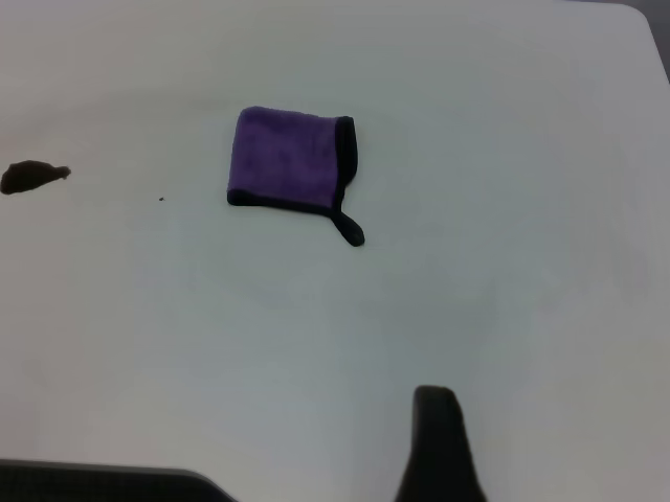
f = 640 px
Input: What depth would a depth sensor at the camera report for the spot at [222, 378]?
Output: 50.3 cm.
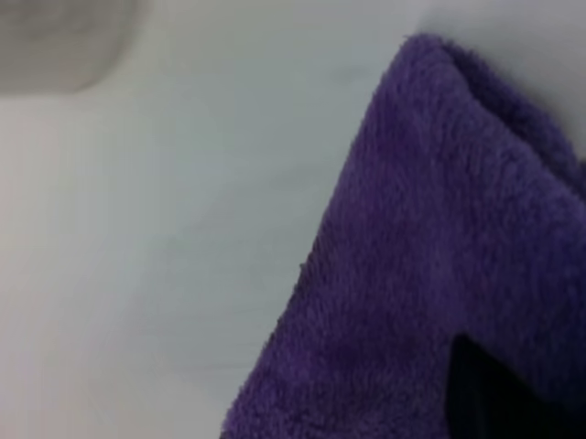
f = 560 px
Input: What depth would a depth sensor at the camera report for the spot at [269, 414]?
Output: 13.9 cm.
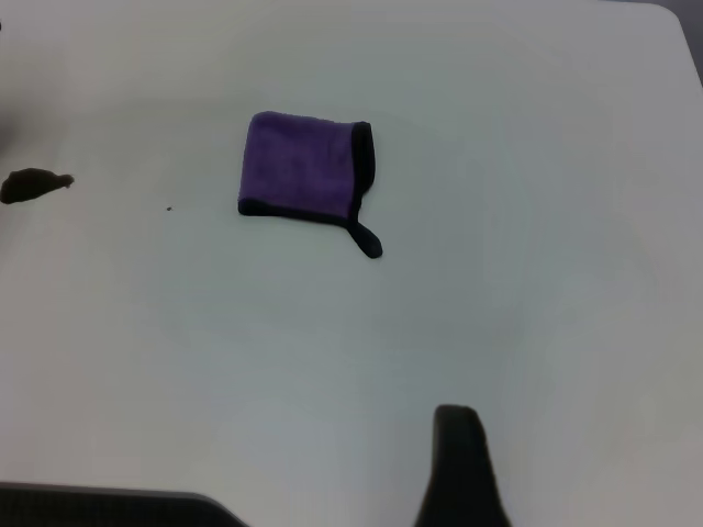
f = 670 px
Input: What depth would a depth sensor at the camera report for the spot at [610, 193]?
Output: 61.6 cm.
